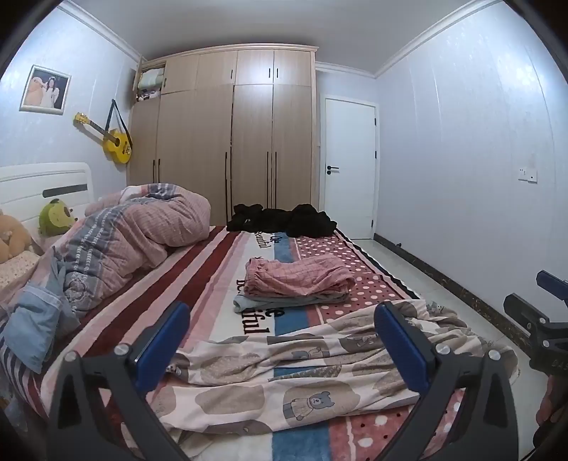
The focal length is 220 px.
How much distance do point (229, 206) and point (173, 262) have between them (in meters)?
1.437

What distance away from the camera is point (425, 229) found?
6.187 ft

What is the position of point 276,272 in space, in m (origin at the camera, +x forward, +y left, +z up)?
(0.547, 0.016, -0.084)

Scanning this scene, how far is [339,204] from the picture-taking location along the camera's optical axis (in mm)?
2911

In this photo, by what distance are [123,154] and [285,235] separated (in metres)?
2.052

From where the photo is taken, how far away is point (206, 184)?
212.3 cm

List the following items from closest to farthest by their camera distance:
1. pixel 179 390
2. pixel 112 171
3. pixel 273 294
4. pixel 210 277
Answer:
pixel 179 390 → pixel 273 294 → pixel 210 277 → pixel 112 171

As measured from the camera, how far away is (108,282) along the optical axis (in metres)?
0.520

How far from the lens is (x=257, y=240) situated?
3.739ft

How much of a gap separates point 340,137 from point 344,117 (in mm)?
295

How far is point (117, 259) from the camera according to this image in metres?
0.588

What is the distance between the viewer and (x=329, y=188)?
111.73 inches

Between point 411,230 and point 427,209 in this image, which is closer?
point 427,209

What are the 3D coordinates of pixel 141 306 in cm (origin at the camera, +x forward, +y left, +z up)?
(50.1, 39.7, -19.1)

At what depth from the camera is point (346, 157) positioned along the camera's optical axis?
2731 millimetres

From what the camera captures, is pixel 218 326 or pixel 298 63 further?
pixel 298 63

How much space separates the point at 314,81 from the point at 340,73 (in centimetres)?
92.4
